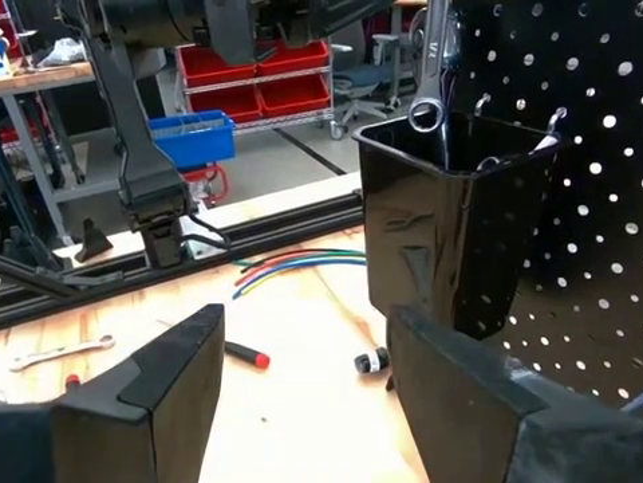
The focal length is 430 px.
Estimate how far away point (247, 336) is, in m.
0.498
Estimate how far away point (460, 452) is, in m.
0.072
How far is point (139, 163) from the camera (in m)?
0.541
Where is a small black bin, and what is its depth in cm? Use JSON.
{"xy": [453, 216], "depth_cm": 22.0}
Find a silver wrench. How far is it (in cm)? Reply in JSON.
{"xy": [105, 342], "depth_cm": 51.2}
